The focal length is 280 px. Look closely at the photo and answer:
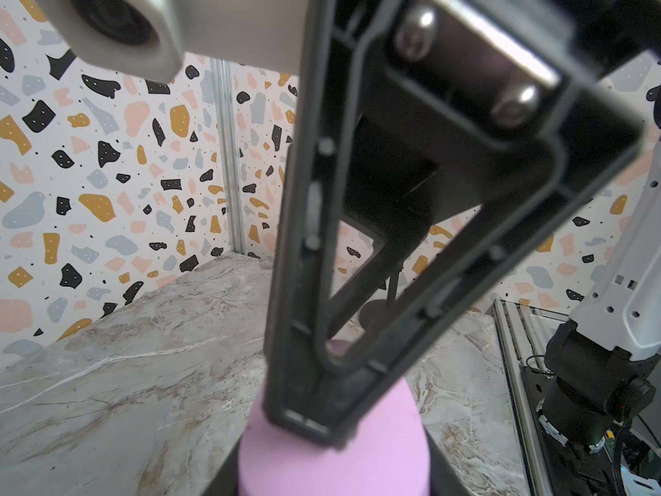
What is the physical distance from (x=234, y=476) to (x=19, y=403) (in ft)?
1.683

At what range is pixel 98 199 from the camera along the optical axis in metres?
0.522

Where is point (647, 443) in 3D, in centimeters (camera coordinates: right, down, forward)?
(41.5, 23.7, 34.4)

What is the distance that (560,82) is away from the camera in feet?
0.160

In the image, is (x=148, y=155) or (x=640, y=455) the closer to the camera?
(x=640, y=455)

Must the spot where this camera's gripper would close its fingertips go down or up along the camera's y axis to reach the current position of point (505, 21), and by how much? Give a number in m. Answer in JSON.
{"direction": "up", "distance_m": 0.090}

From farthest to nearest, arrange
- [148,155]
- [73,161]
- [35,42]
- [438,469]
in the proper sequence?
[148,155], [73,161], [35,42], [438,469]

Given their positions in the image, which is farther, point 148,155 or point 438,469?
point 148,155

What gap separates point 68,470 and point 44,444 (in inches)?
2.11

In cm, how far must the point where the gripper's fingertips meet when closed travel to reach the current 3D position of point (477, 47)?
10.0

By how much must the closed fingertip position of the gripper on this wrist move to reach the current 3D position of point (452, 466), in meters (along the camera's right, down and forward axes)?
(0.144, 0.184, 0.221)

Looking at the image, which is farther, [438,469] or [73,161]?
[73,161]

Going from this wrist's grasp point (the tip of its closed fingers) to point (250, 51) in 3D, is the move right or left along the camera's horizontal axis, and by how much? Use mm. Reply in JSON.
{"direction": "left", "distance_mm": 27}

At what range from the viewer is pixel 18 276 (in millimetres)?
434

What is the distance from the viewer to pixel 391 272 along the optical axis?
0.113 metres

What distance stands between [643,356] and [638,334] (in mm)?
27

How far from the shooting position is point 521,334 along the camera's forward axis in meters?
0.538

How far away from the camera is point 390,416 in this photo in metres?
0.060

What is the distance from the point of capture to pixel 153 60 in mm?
89

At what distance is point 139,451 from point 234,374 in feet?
0.449

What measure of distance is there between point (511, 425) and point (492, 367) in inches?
4.11

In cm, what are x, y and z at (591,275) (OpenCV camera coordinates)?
(54.9, 5.5, 57.3)

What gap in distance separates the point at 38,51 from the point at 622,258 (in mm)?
788

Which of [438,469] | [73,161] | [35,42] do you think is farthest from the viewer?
[73,161]

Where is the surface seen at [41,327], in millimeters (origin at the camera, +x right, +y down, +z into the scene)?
(-491, 127, 468)

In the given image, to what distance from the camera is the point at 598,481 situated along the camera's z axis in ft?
0.970

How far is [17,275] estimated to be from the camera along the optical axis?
0.432 m
